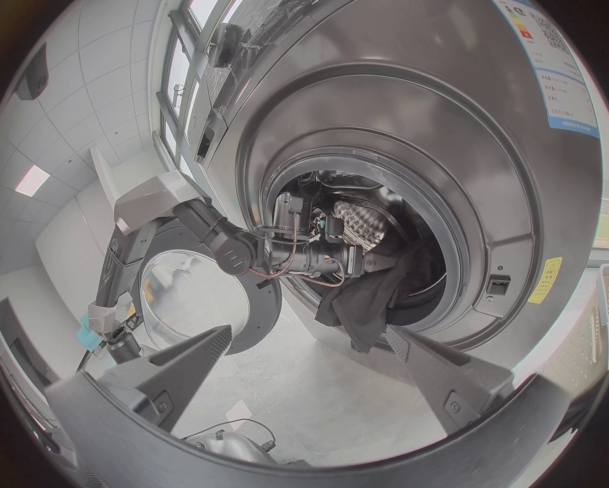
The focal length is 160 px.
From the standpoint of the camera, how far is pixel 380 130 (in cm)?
10.6

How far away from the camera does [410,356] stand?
6.8cm

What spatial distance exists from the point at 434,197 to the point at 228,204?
38.0 centimetres

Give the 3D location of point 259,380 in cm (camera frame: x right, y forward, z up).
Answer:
(-19.1, 54.8, -56.9)

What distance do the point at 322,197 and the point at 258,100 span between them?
44.5 cm

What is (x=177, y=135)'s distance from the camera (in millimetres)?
1784

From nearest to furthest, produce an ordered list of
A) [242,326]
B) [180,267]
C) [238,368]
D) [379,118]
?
[379,118]
[180,267]
[242,326]
[238,368]

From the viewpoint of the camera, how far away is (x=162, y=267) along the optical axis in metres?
0.315

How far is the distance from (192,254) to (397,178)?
38.8 centimetres

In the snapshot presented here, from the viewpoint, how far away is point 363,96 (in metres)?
0.093

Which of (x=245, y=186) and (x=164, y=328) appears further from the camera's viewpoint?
(x=164, y=328)

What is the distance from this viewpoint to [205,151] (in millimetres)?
277

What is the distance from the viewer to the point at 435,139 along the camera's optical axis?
8.3cm

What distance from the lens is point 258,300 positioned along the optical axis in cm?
38.2

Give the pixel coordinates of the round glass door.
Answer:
[191, 298]

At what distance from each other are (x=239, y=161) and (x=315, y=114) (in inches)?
6.05

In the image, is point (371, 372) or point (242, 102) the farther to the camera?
point (371, 372)

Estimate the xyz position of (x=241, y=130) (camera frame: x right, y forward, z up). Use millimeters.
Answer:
(-84, 184, 150)
